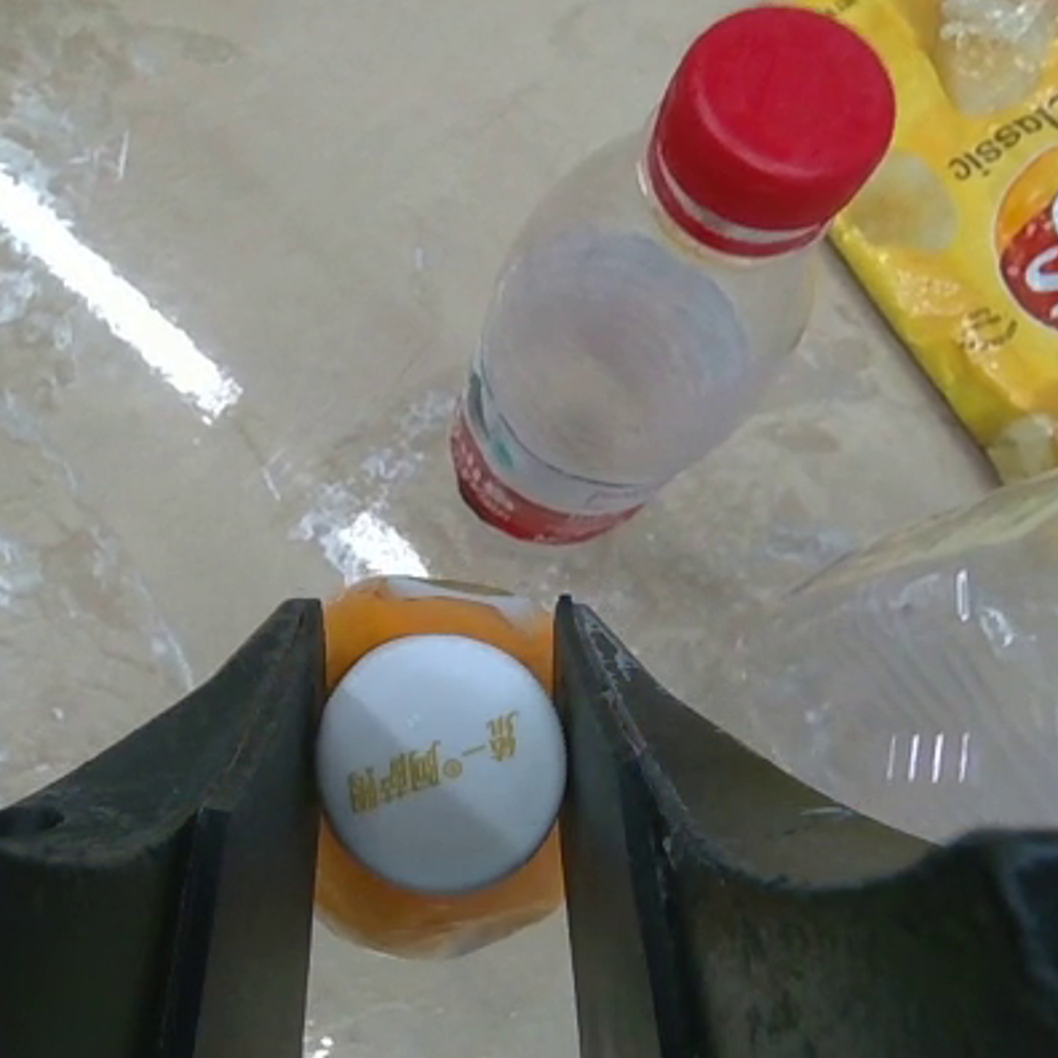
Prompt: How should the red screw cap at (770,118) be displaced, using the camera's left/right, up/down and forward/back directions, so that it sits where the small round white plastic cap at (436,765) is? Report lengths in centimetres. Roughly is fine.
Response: 5 cm to the left, then 8 cm down, then 2 cm back.

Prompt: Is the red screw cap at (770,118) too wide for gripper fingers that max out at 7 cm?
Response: No.

